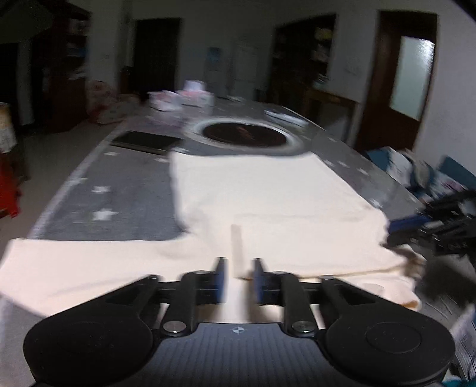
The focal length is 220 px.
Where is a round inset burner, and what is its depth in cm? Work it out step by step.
Pixel: (235, 133)
Endpoints: (203, 130), (286, 139)
Apparent size = √((286 − 203)² + (139 − 130)²) = 83 px
Physical size ≈ 22.1 cm
Distance = focal length × physical size ÷ apparent size = 220 × 22.1 ÷ 83 = 58.6 cm
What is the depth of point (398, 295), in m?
0.157
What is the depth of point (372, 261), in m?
0.202
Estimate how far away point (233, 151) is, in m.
0.429
